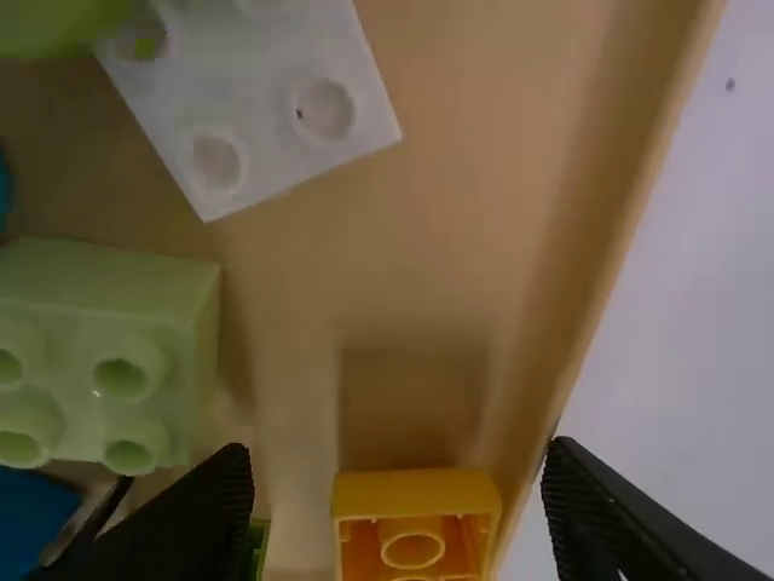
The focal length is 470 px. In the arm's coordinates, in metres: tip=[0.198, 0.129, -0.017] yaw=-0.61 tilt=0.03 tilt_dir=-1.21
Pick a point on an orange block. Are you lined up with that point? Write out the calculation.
Orange block: pixel (414, 495)
Going straight down, the gripper lands at: (399, 466)
Error right in the picture ≈ 0.002 m
Error up in the picture ≈ 0.001 m
Picture right, in the arm's axes = (cos(yaw), sin(yaw)) = (cos(-0.61), sin(-0.61)) = (0.820, -0.573)
Picture up, in the arm's axes = (-sin(yaw), cos(yaw)) = (0.573, 0.820)
Move = error right × picture right + error up × picture up = 0.002 × (0.820, -0.573) + 0.001 × (0.573, 0.820) = (0.002, 0.000) m
New position = tip + move = (0.198, 0.129) + (0.002, 0.000) = (0.200, 0.129) m
Length of the move = √(0.002² + 0.000²) = 0.002 m
Lined up (within 0.02 m)? 0.002 < 0.02, so yes
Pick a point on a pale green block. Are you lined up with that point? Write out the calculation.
Pale green block: pixel (102, 352)
Going straight down, the gripper lands at: (399, 466)
Error right in the picture ≈ -0.042 m
Error up in the picture ≈ 0.038 m
Picture right, in the arm's axes = (cos(yaw), sin(yaw)) = (cos(-0.61), sin(-0.61)) = (0.820, -0.573)
Picture up, in the arm's axes = (-sin(yaw), cos(yaw)) = (0.573, 0.820)
Move = error right × picture right + error up × picture up = -0.042 × (0.820, -0.573) + 0.038 × (0.573, 0.820) = (-0.013, 0.055) m
New position = tip + move = (0.198, 0.129) + (-0.013, 0.055) = (0.185, 0.184) m
Length of the move = √((-0.013)² + 0.055²) = 0.057 m
Lined up (within 0.02 m)? 0.057 ≥ 0.02, so no
